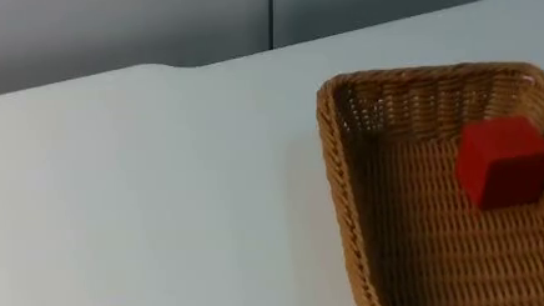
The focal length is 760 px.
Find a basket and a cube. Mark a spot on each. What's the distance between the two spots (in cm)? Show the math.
Basket: at (477, 211), depth ≈ 61.5 cm
Cube: at (504, 160), depth ≈ 58.6 cm
Difference in the image plane ≈ 4.0 cm
Depth difference = 61.5 - 58.6 = 2.9 cm
Distance = √(difference in the image plane² + depth difference²) = √(4.0² + 2.9²) = 4.9 cm
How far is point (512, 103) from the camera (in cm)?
65.9
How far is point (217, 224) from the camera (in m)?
0.625
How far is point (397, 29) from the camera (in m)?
0.840
